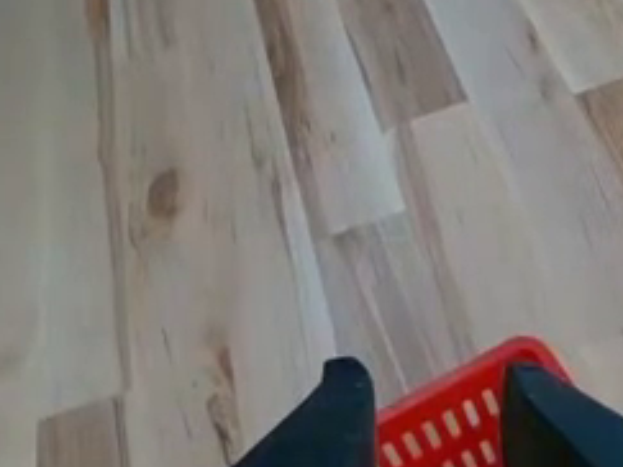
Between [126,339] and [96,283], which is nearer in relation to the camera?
[126,339]

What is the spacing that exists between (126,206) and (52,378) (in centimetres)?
9.2

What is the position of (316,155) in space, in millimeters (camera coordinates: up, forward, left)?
(37, 396, -3)

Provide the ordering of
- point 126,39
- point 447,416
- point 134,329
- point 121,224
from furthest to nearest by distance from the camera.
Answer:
1. point 126,39
2. point 121,224
3. point 134,329
4. point 447,416

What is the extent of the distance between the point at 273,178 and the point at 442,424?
6.92 inches

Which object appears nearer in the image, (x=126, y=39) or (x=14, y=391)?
(x=14, y=391)

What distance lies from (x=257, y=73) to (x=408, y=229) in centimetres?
13.9

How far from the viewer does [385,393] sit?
0.31 metres

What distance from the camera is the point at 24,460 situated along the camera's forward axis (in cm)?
34.7

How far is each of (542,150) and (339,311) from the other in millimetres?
114

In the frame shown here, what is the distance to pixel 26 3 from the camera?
1.797 feet

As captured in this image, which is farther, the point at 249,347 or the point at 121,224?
the point at 121,224

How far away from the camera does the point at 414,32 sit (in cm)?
42.4

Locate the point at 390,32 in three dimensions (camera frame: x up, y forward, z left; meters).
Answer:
(0.104, 0.430, -0.042)

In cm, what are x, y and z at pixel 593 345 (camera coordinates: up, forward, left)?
(-4.1, 29.8, -10.4)

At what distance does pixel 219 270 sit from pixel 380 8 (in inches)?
6.70

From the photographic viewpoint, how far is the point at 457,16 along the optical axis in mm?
421

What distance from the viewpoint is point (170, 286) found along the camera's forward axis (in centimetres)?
37.6

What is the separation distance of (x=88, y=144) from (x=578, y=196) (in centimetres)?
25.6

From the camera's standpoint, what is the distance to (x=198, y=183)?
0.41m

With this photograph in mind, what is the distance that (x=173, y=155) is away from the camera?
425mm

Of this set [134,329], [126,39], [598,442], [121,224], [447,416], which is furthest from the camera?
[126,39]

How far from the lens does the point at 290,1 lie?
1.535 ft
